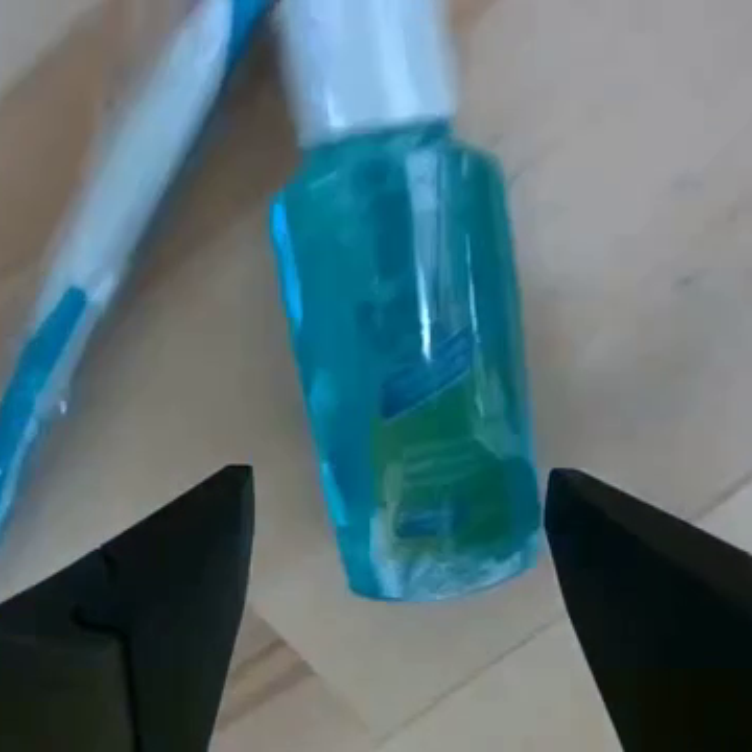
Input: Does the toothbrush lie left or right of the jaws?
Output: Left
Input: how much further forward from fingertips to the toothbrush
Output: 1.2 cm
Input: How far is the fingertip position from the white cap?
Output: 6.5 cm
